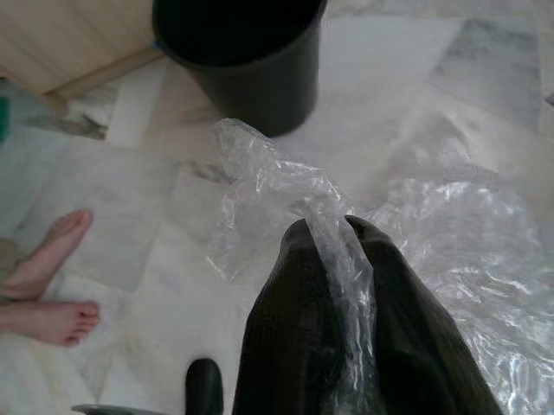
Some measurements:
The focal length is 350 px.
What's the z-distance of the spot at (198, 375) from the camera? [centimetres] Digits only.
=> 65.8
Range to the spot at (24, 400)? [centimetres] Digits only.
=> 71.3
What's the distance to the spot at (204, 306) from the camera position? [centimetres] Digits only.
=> 70.4
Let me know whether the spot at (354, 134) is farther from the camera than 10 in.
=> Yes
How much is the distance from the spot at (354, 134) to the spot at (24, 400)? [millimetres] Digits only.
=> 884
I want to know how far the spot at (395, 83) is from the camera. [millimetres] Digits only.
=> 781
